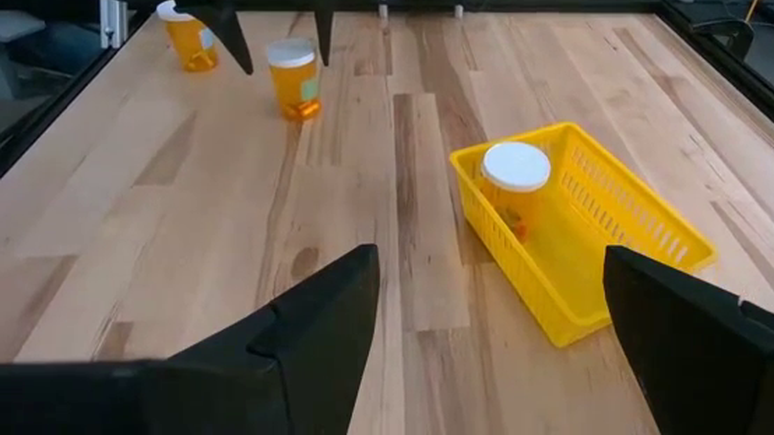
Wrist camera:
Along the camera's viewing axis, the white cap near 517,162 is 304 mm out.
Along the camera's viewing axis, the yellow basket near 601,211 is 350 mm out.
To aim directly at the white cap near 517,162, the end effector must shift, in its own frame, down.
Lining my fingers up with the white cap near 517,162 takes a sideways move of 31 mm right.
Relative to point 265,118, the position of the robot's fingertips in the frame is lower.
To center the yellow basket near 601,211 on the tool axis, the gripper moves 102 mm right and 86 mm down.
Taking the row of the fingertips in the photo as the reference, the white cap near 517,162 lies above it.
